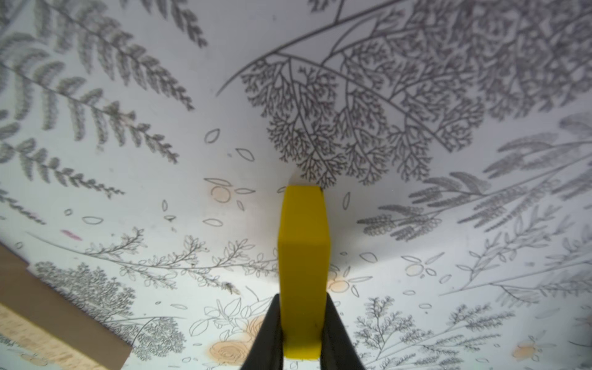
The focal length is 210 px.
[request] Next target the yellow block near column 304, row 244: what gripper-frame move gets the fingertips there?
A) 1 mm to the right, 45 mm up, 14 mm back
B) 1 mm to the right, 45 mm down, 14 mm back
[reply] A)
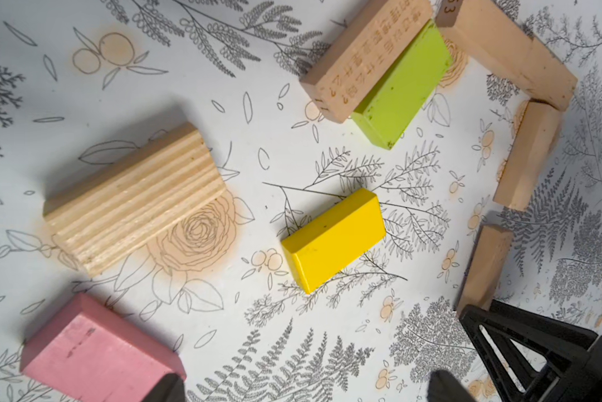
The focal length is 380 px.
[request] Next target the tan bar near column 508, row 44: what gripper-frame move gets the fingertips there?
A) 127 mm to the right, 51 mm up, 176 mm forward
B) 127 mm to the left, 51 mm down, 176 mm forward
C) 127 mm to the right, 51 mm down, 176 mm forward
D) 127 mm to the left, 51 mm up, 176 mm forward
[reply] A)
